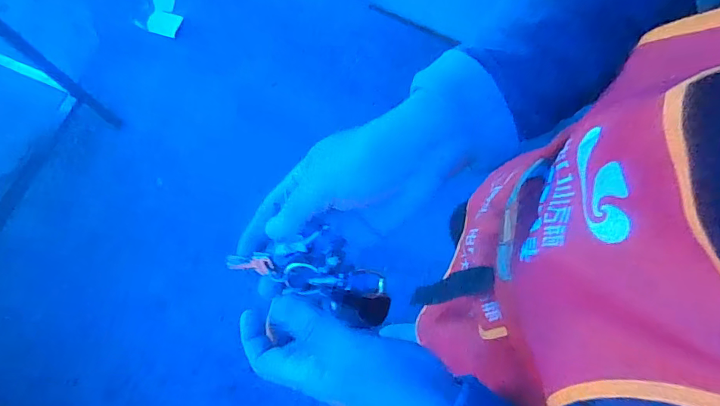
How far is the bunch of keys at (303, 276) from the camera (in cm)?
36.5
